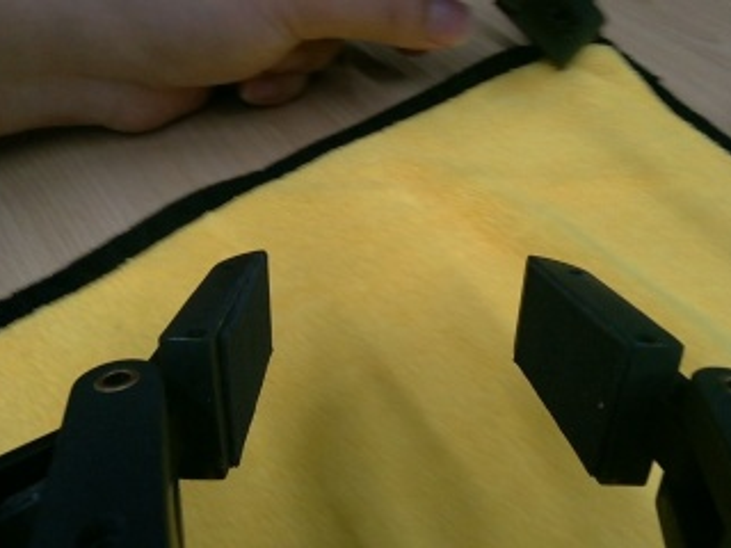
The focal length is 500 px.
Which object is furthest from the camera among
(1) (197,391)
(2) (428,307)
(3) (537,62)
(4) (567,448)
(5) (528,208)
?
(3) (537,62)

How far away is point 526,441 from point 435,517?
3.1 cm

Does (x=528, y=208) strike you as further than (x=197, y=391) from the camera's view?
Yes

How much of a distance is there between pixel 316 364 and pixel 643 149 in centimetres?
16.1

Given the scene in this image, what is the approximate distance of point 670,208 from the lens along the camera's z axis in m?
0.187

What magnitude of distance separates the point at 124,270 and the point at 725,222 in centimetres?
21.1

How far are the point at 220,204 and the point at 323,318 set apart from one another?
56mm

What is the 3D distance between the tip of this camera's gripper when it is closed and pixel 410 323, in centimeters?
3.9

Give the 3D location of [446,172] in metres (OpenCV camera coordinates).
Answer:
(0.030, -0.038, 0.186)

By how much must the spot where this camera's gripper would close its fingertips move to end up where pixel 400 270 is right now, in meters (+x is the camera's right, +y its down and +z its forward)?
(0.005, -0.008, 0.047)

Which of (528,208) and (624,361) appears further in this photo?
(528,208)

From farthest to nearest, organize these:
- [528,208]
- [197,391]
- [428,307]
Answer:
[528,208]
[428,307]
[197,391]

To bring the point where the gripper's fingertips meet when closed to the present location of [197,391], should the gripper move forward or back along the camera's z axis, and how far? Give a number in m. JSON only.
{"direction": "back", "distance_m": 0.043}

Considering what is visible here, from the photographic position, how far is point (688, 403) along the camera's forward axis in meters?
0.068

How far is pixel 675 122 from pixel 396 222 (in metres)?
0.140

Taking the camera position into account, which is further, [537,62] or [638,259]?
[537,62]

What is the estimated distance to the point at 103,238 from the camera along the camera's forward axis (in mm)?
158

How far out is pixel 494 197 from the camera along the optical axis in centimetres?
18.1

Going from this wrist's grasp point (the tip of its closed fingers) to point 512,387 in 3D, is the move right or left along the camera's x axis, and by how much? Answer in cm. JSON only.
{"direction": "right", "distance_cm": 3.5}

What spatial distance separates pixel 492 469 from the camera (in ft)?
0.419

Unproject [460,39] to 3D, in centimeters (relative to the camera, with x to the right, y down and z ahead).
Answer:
(3.4, -8.5, 17.9)

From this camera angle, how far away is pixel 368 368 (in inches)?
5.54

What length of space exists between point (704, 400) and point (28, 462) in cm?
8.7

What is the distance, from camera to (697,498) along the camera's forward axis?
0.212 feet

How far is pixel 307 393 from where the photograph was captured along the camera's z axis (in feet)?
0.445

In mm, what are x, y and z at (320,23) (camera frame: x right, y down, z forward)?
(-15, -82, 161)

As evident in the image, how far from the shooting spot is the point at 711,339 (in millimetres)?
156
